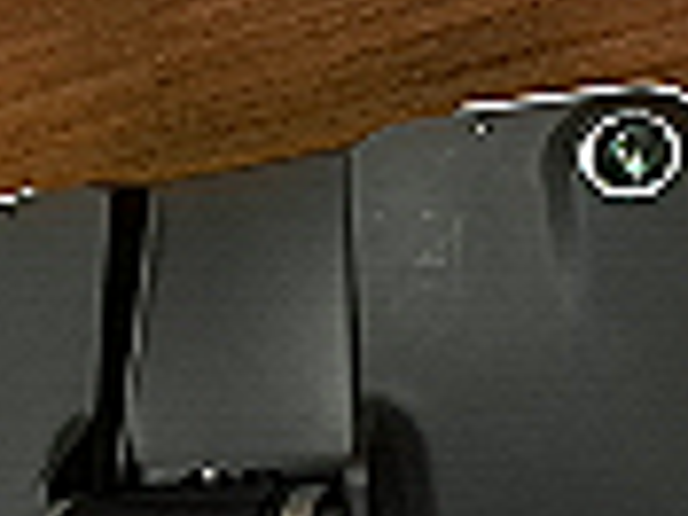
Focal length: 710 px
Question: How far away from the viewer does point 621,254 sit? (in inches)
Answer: 16.3 inches

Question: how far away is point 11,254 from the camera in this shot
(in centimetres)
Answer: 55.1 centimetres

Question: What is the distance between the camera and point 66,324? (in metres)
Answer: 0.515 metres

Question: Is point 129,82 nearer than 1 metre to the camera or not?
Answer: Yes

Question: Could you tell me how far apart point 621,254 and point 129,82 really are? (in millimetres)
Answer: 623 millimetres

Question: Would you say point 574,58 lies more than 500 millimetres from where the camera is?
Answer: Yes

